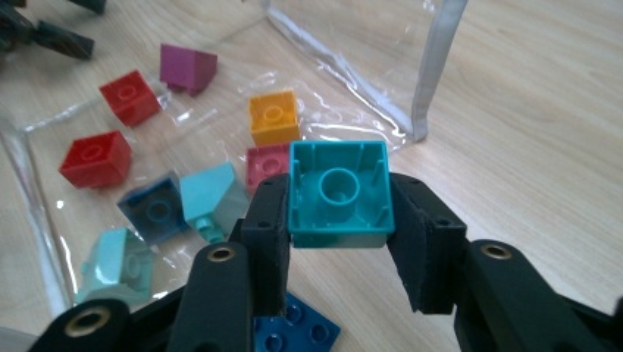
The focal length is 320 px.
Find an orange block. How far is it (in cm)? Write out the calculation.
Location: (271, 106)
Opposite edges: (252, 122), (295, 115)
Span in pixels = √((295 − 252)² + (122 − 115)²) = 44 px
True span ≈ 3.0 cm
Distance from the camera = focal length × true span ÷ span in pixels = 320 × 3.0 ÷ 44 = 21.8 cm
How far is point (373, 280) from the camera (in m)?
0.175
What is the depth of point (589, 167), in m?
0.197
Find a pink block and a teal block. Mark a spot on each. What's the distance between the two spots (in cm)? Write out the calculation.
Pink block: pixel (187, 63), depth ≈ 24.5 cm
Teal block: pixel (340, 211), depth ≈ 9.5 cm
Gap across the image ≈ 14.2 cm
Depth gap = 24.5 − 9.5 = 15.0 cm
Total distance = √(gap across the image² + depth gap²) = √(14.2² + 15.0²) = 20.7 cm
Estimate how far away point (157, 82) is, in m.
0.275
